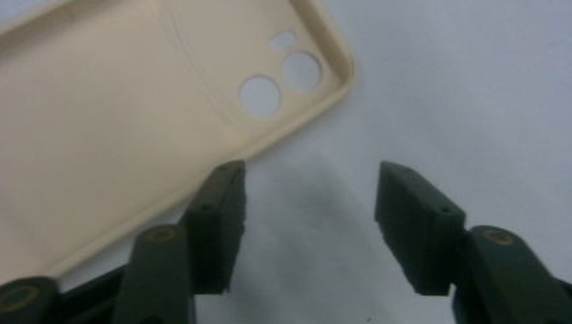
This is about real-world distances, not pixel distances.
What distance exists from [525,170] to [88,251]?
188mm

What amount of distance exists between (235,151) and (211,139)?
1.1cm

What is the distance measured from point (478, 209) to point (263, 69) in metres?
0.115

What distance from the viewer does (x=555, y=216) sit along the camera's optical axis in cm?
13.9

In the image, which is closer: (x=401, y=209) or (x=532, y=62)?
(x=401, y=209)

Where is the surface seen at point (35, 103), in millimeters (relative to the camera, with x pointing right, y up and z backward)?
(-93, 22, -108)

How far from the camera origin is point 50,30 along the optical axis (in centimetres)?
10.9

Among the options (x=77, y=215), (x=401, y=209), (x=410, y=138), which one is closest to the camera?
(x=401, y=209)

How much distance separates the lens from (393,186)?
0.272 feet

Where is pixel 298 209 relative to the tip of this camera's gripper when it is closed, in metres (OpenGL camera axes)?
(-0.003, -0.013, -0.009)

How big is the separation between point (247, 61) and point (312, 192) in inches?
2.38

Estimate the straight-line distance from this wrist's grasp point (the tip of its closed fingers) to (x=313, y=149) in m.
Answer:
0.016

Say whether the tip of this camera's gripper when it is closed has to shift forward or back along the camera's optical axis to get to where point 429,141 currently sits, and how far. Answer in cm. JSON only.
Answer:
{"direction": "forward", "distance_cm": 1.9}

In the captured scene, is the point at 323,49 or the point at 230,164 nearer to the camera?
the point at 230,164

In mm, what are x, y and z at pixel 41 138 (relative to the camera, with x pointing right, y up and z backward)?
(-91, 9, -108)

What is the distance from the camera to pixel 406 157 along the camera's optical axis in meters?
0.129

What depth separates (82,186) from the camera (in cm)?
10.9

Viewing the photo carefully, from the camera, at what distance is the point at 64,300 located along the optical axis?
5.3cm

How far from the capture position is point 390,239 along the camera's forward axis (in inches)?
3.31

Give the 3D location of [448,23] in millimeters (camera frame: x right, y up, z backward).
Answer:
(75, 64, -135)

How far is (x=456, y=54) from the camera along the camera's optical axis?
0.135 m

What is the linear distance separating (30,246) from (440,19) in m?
0.191

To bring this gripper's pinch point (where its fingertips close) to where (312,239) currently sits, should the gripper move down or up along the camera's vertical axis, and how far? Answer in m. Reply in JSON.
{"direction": "down", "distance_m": 0.026}

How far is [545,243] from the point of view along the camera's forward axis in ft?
0.450

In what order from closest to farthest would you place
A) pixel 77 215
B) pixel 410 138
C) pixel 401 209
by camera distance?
pixel 401 209 < pixel 77 215 < pixel 410 138

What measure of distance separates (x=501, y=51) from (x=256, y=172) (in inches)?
5.06
